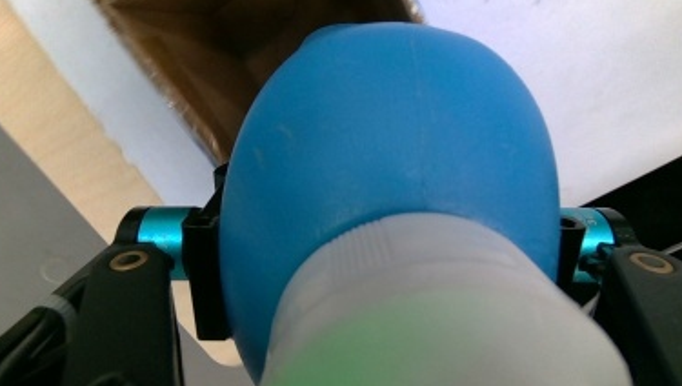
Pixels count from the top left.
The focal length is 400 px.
**Estimate the extra distance from the camera to the spot at (64, 75) compared with the spot at (666, 297). Use inches. Round it.**
9 in

**How far away does the spot at (157, 144) sit from the point where this was shot in inches? Round it.**
13 in

**How far back from the lens is the bottle located at (390, 155) in inches? Round it.**
3 in

**Depth estimate for the spot at (111, 99), please. Use inches. Round it.**
12 in

**the depth at the spot at (220, 2) in inches? Round it.**
10 in

**What distance is the spot at (479, 124) from the camera at in inches? Round it.**
3 in

